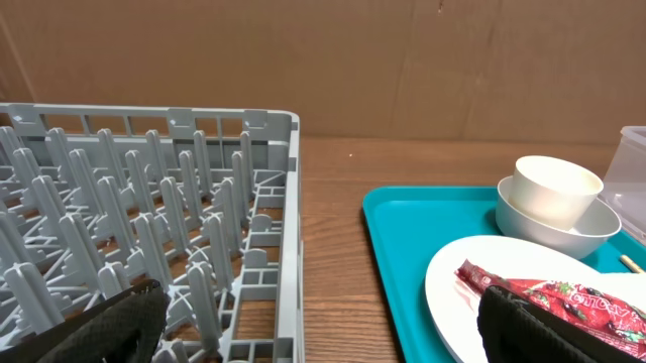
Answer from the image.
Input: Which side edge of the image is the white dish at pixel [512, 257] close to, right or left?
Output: Right
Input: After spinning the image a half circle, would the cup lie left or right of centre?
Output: Left
